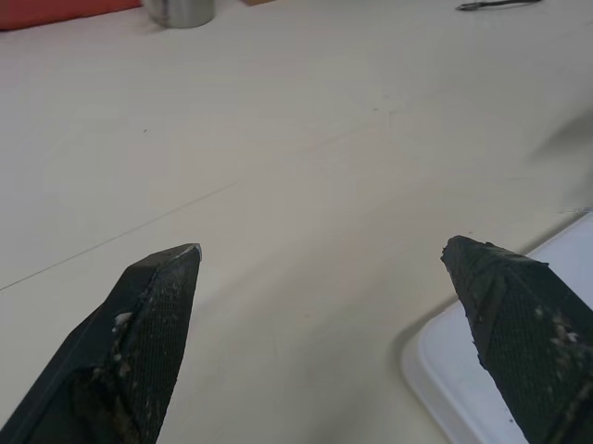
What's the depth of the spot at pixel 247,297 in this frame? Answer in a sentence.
It's about 18.6 cm away.
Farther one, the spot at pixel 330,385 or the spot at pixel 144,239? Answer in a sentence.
The spot at pixel 144,239 is further.
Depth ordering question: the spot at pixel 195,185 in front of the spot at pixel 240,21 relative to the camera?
yes
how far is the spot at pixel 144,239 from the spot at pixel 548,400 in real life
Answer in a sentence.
The distance is about 19.7 cm.
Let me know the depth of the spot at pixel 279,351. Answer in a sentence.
I'd say 16.9 cm.
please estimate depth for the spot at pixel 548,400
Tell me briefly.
About 6.3 cm from the camera.
